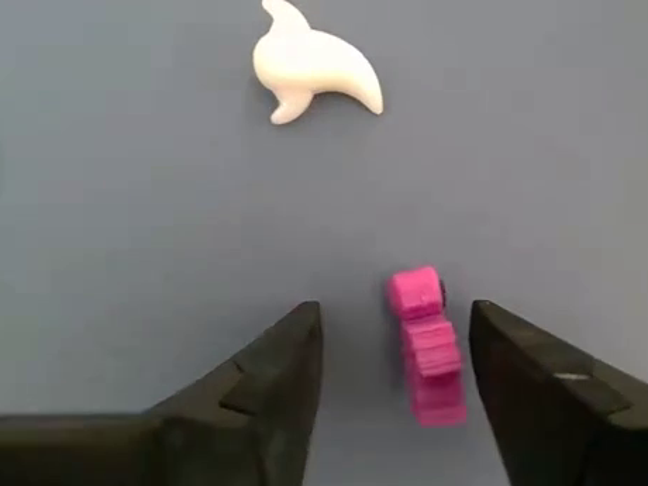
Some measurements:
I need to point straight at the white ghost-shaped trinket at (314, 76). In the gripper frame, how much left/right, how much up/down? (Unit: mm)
You'd move 19 mm to the left and 56 mm up.
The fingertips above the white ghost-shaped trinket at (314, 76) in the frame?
No.
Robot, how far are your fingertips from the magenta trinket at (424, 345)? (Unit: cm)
The gap is 1.2 cm.
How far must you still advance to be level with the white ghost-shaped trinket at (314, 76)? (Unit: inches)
0.6 in more.
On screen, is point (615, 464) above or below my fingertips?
In the shot, point (615, 464) is below the fingertips.
